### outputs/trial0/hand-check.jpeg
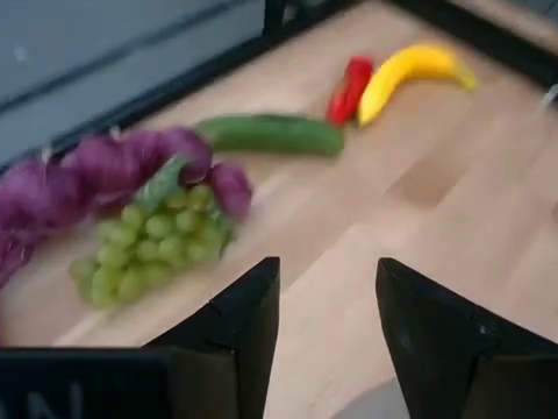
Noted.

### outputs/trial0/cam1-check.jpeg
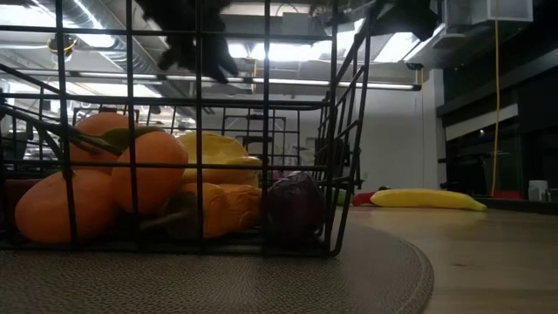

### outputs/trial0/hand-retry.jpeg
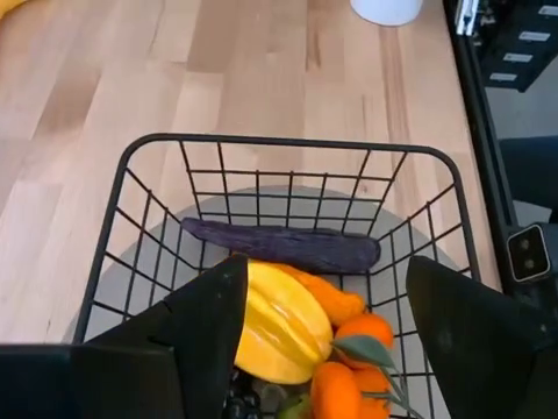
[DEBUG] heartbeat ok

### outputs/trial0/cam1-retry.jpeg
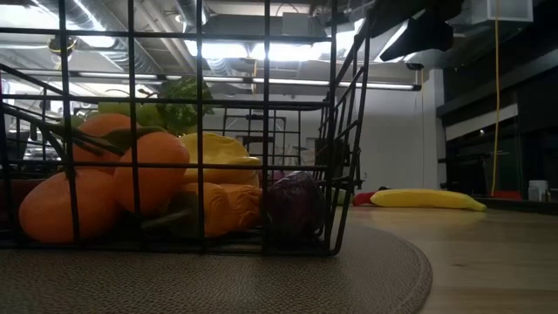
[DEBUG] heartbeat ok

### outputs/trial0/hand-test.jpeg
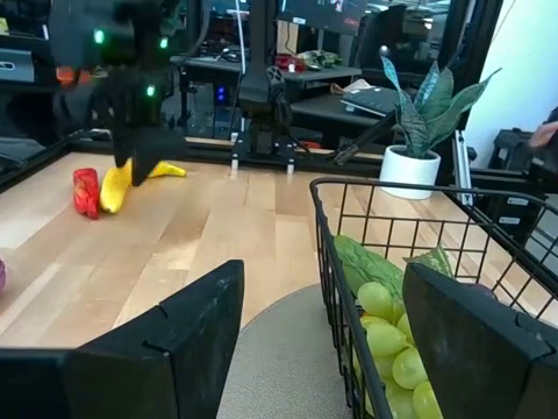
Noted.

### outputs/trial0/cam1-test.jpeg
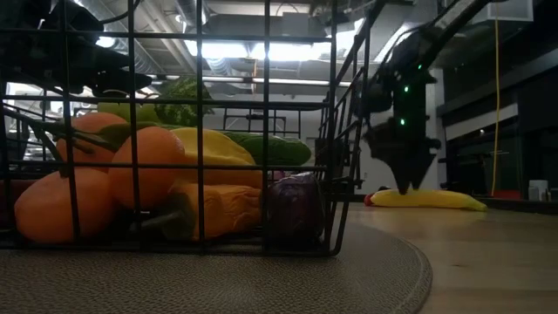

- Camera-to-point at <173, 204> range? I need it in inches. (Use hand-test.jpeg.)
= 25.6
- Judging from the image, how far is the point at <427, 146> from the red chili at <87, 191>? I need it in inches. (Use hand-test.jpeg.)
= 24.6
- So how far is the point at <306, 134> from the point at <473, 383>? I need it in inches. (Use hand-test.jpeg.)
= 51.0
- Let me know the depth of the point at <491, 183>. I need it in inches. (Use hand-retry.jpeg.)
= 17.1
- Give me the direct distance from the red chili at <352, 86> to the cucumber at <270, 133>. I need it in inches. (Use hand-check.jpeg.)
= 5.2
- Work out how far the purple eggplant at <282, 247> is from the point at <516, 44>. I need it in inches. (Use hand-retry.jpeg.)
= 25.4
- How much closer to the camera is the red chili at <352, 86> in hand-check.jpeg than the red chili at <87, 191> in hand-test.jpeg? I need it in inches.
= 4.3
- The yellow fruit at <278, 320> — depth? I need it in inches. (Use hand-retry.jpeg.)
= 11.4
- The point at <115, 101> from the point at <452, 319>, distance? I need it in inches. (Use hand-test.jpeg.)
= 18.2
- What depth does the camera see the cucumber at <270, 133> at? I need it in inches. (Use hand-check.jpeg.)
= 16.5
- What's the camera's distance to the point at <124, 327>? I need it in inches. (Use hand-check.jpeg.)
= 12.3
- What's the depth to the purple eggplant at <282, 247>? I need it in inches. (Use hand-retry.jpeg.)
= 13.2
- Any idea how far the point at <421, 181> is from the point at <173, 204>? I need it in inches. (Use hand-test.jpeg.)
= 18.9
